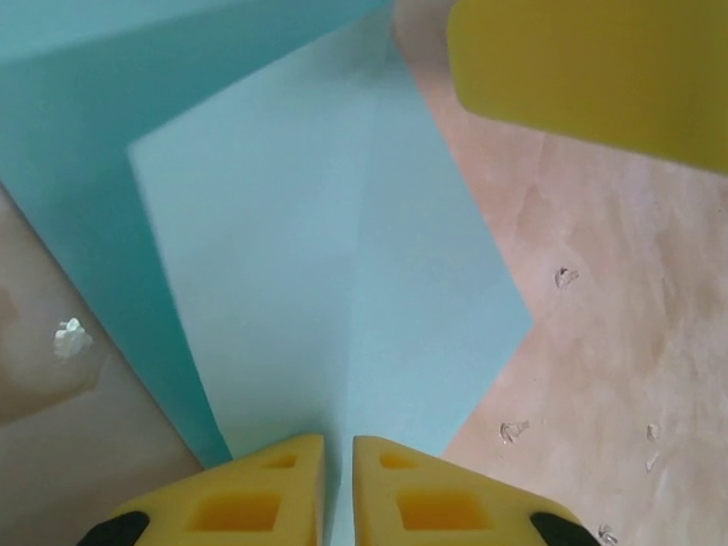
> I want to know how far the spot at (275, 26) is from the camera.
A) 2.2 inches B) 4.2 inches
B)
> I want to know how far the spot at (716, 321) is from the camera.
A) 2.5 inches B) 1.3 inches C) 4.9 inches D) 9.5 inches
D)
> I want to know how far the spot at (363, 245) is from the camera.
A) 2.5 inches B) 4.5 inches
B)
